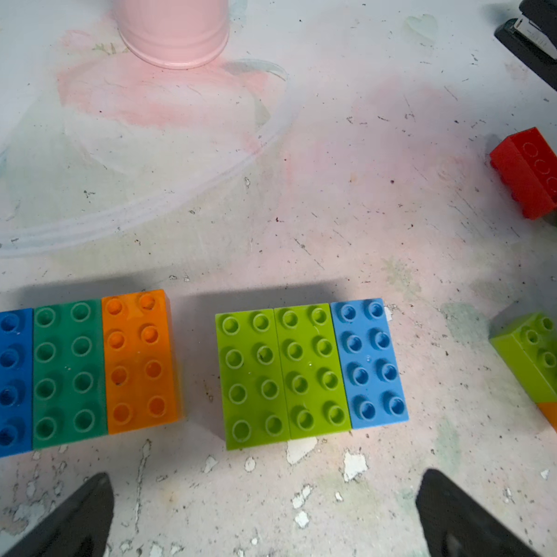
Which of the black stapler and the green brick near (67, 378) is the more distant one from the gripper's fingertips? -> black stapler
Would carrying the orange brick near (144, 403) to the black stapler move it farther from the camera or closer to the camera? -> farther
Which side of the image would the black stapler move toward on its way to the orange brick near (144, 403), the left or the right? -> left
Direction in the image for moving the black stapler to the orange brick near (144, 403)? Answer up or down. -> down
